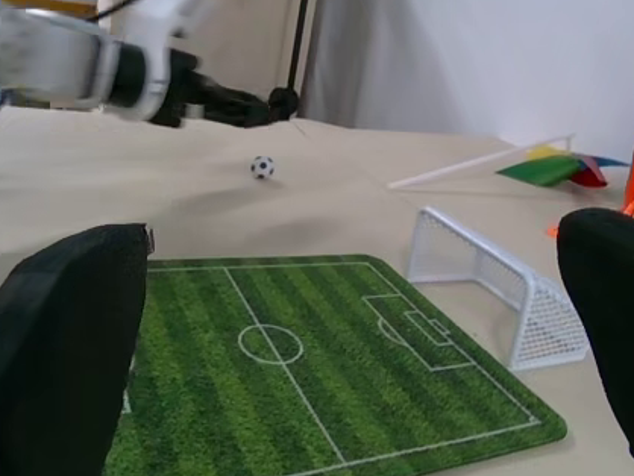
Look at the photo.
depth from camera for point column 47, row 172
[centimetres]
Roughly 48.6 centimetres.
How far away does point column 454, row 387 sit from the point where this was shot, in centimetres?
Roughly 29.5 centimetres.
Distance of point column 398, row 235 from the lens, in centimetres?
Roughly 48.7 centimetres.
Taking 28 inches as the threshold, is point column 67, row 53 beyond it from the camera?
No.
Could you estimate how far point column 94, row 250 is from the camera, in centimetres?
Roughly 8.1 centimetres.
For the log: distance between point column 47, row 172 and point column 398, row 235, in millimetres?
Roughly 291 millimetres.
